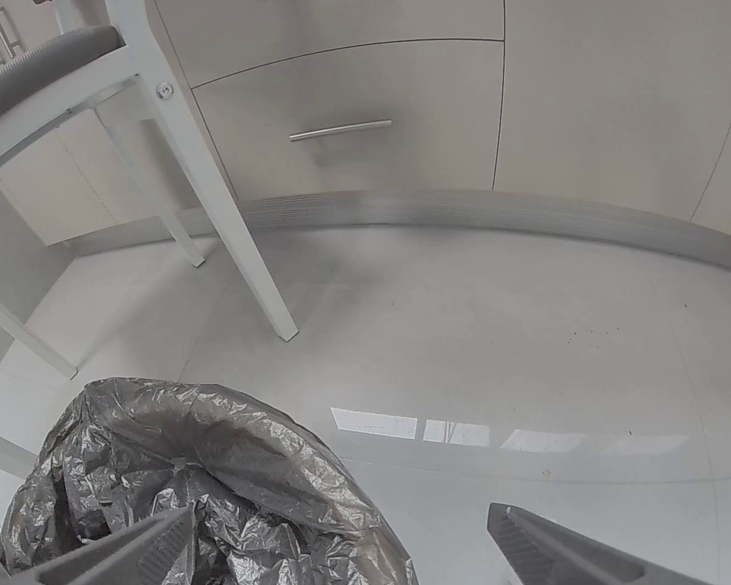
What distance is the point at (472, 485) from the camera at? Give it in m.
0.295 m.
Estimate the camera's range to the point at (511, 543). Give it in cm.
6.8 cm.
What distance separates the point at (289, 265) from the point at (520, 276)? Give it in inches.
16.4 in.
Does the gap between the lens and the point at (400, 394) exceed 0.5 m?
No.
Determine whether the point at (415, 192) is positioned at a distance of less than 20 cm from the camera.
No.
